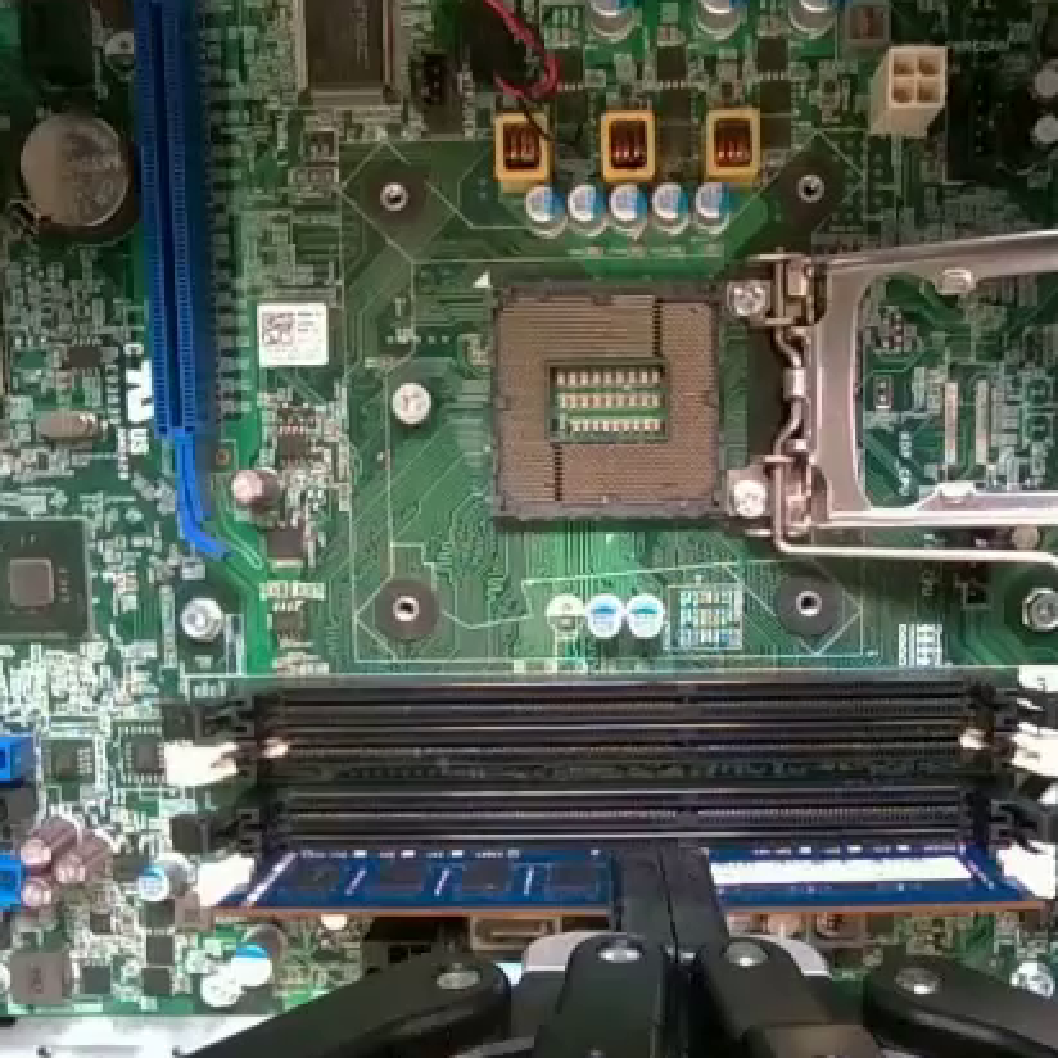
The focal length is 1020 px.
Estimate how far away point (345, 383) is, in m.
0.19
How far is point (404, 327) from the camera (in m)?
0.19
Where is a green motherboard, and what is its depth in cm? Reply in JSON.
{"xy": [29, 591], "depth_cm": 19.2}
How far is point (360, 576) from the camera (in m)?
0.19
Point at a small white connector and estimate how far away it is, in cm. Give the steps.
Pixel: (912, 78)
Edges: (871, 89), (945, 93)
Size in pixels = √((945 − 871)² + (93 − 89)²) = 74 px
Real size ≈ 1.2 cm
Depth = focal length × real size ÷ size in pixels = 1020 × 1.2 ÷ 74 = 16.5 cm
